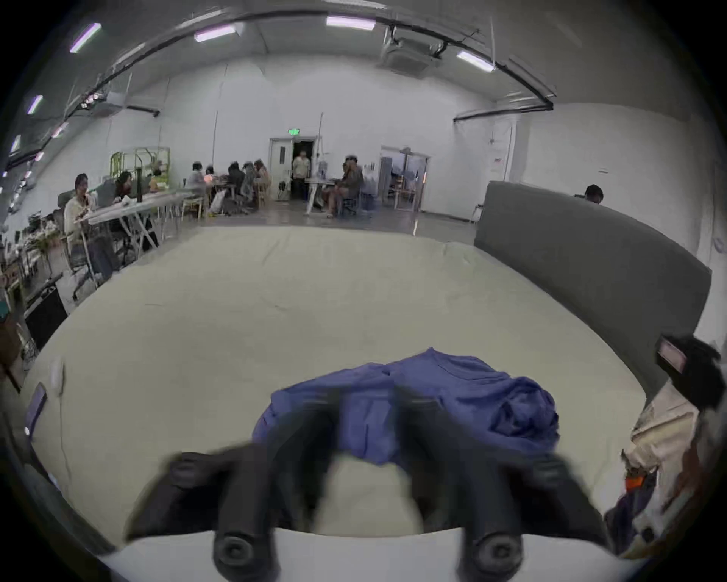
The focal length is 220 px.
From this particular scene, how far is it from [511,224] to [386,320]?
109.9 cm

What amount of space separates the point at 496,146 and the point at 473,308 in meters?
8.706

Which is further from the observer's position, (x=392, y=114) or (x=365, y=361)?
(x=392, y=114)

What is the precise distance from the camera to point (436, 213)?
23.727 feet

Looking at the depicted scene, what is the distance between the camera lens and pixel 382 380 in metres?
0.329

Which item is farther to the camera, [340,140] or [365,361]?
[340,140]

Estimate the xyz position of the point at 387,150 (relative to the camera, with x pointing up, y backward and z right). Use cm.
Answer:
(450.8, -591.1, 74.2)

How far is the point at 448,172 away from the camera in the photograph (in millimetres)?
6507

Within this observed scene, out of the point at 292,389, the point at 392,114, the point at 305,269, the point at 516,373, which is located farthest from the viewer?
the point at 392,114

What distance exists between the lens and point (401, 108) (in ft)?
17.152

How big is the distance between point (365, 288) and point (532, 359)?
51.1 cm

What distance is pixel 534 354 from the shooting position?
44.1cm

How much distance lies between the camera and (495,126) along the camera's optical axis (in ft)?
18.114

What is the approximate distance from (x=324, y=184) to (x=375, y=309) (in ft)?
14.206

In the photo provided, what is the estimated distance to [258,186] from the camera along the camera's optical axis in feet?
13.764

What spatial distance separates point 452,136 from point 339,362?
27.495ft

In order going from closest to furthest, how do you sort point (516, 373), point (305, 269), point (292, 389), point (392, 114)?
point (292, 389) < point (516, 373) < point (305, 269) < point (392, 114)

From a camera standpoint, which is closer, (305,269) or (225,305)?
(225,305)

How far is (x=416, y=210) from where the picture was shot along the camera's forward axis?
7067 mm

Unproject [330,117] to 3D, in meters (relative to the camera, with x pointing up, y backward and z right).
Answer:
(5.282, -5.101, -1.001)

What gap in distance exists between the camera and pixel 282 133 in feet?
16.677

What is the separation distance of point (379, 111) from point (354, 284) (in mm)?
7240

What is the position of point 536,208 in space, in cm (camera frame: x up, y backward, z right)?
(44.7, -86.1, 92.6)
